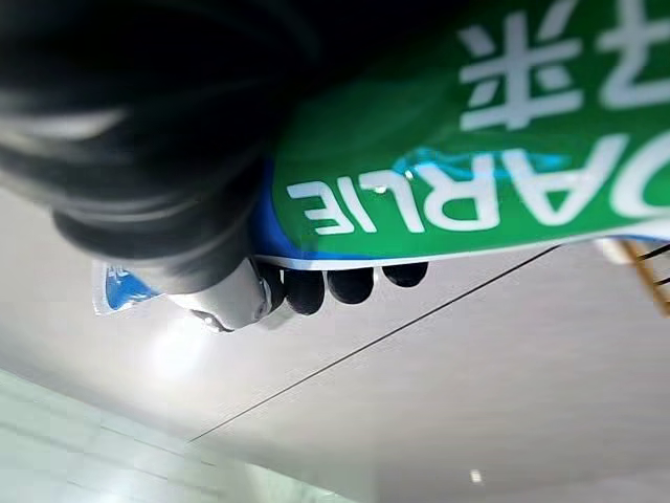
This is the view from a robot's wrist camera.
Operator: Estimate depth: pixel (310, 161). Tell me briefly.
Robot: From where the picture was taken, pixel (310, 161) is about 6.6 centimetres away.
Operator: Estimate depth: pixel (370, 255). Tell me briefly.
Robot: From where the picture was taken, pixel (370, 255) is about 7.5 centimetres away.
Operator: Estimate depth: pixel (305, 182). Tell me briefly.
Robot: From where the picture was taken, pixel (305, 182) is about 6.9 centimetres away.
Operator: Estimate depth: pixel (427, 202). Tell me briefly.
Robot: From where the picture was taken, pixel (427, 202) is about 6.0 centimetres away.
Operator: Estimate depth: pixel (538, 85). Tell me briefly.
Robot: From where the picture was taken, pixel (538, 85) is about 4.7 centimetres away.
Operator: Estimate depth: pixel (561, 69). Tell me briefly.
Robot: From where the picture was taken, pixel (561, 69) is about 4.5 centimetres away.
